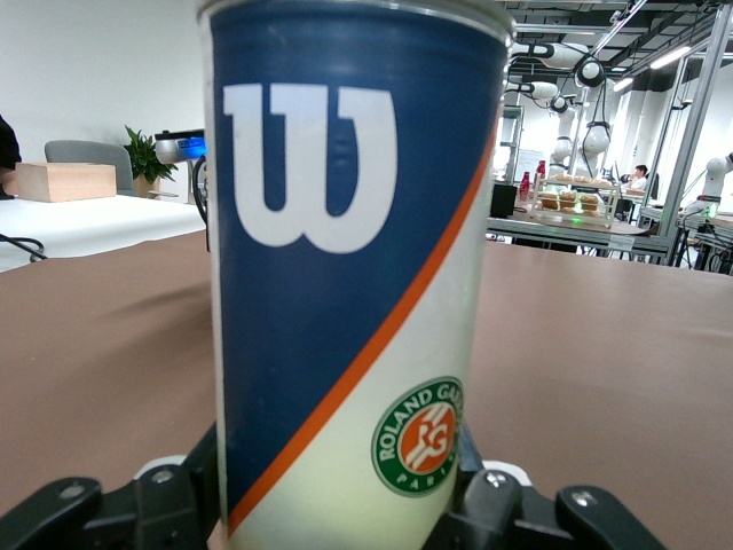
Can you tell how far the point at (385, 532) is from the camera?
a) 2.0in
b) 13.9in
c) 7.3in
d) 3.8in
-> d
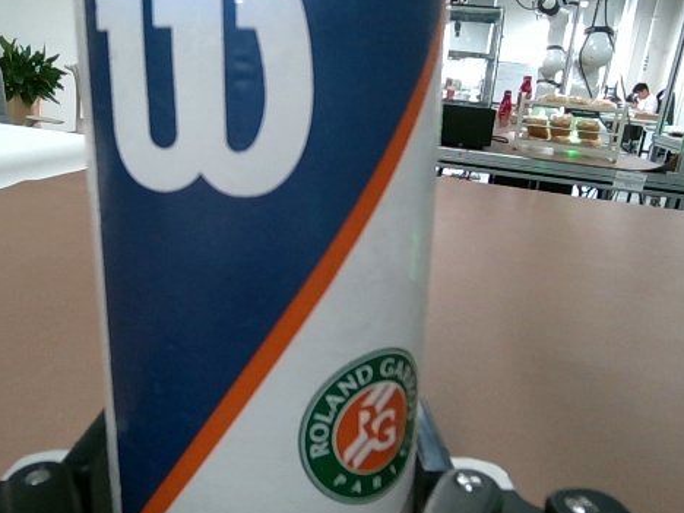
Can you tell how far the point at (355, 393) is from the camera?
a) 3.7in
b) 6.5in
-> a
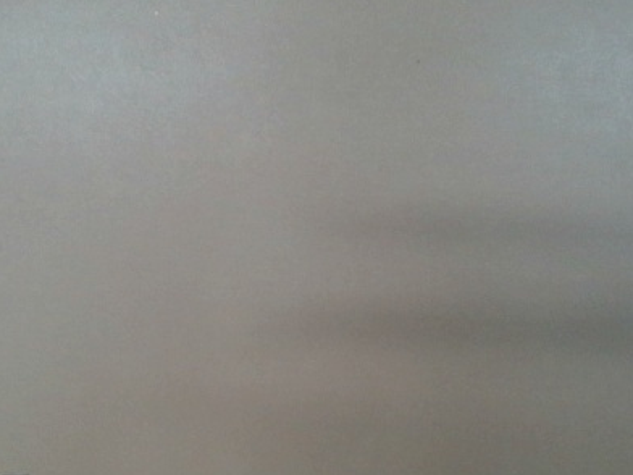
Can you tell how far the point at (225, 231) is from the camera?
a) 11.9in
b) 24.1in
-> b
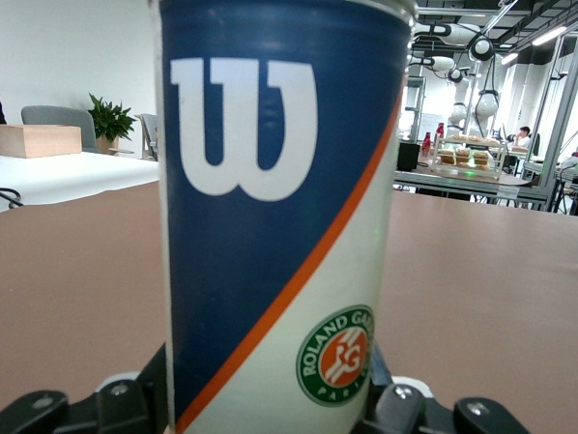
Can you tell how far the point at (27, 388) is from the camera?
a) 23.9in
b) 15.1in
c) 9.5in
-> c
